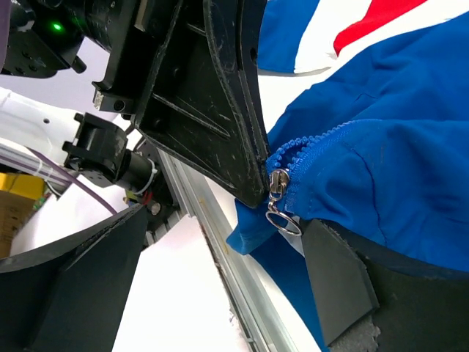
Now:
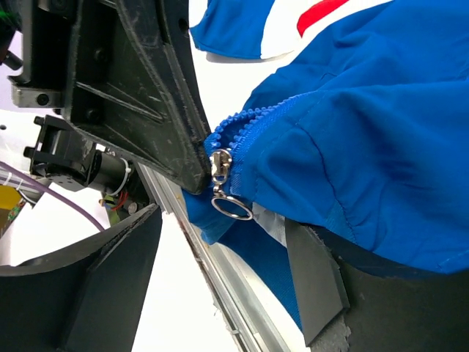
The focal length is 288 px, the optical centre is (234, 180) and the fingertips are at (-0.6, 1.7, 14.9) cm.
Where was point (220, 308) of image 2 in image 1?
[236, 314]
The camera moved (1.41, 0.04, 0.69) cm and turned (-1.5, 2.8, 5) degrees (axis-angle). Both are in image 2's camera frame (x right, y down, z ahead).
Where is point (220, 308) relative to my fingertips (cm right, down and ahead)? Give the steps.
Match in image 1: (236, 314)
Lens distortion: small
Corrected for the turn = (236, 314) rotated by (1.5, -2.8, -5) degrees = (233, 305)
Disparity in x = 233 - 220 = 13 px
Pixels from centre = 233 - 234 = -1 px
Depth = (focal length × move right - pixels from centre × move ahead) / disparity = (288 × 1.41 - (-1) × 0.69) / 13 = (406.08 - (-0.69)) / 13 = 406.77 / 13 = 31.3 cm
Right of the camera = (x - centre x) × depth / focal length = (220 - 234) × 31.3 / 288 = -1.5 cm
Down from the camera = (y - centre y) × depth / focal length = (308 - 180) × 31.3 / 288 = 13.9 cm
Offset = (right, down, depth) - fingertips = (-1.5, 13.9, 31.3) - (-0.6, 1.7, 14.9) = (-0.9, 12.2, 16.4) cm
Between the fingers? no
